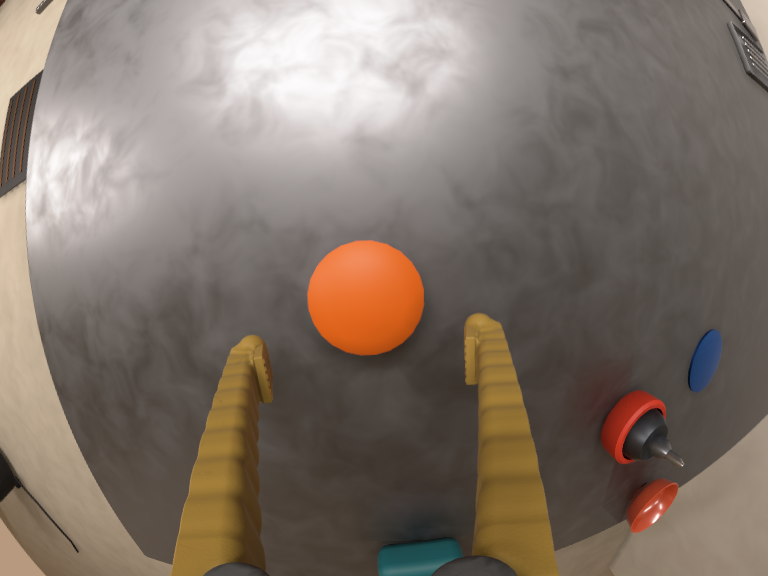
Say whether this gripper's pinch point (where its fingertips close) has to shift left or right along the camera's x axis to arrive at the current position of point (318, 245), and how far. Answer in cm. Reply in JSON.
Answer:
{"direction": "left", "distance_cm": 4.5}

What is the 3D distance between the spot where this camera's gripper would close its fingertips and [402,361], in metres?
0.077

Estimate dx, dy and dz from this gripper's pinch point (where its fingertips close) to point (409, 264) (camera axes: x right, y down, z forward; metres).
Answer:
(0.032, -0.064, 0.012)

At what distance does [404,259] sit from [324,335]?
0.279ft

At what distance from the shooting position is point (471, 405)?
306 mm

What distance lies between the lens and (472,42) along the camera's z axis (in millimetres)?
251

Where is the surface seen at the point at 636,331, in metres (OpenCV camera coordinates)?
(0.307, 0.053, 0.305)

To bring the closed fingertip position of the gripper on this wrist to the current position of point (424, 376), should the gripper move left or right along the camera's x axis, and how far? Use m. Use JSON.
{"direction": "right", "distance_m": 0.052}

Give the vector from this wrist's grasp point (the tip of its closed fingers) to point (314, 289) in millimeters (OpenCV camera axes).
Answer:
(-39, -45, 10)

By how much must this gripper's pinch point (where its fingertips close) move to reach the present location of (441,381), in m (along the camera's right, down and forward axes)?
(0.069, 0.045, 0.072)

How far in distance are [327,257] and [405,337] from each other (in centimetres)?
8.6

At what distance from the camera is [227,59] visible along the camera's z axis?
9.57 inches

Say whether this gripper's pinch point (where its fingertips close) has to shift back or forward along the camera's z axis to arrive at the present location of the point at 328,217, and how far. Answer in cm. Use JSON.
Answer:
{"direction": "forward", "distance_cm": 4.5}

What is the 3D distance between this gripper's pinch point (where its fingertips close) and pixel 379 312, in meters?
0.031

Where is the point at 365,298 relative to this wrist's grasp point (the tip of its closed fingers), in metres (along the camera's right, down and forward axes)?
(-0.001, -0.039, 0.006)

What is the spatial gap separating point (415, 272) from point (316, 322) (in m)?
0.085

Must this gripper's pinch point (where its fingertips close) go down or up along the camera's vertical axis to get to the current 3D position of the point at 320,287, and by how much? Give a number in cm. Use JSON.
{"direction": "up", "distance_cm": 4.7}

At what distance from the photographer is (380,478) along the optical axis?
31.6 centimetres

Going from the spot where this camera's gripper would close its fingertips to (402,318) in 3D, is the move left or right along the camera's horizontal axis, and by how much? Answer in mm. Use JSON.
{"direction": "right", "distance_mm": 27}

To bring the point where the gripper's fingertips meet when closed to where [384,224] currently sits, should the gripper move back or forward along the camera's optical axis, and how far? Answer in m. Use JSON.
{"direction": "forward", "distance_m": 0.048}
